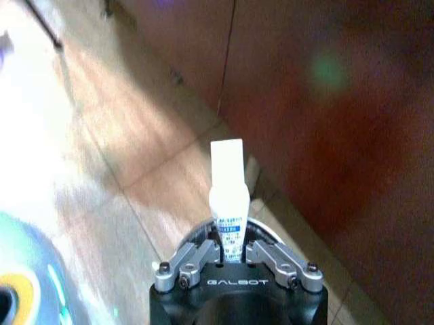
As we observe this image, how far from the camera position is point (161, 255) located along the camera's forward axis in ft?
2.351
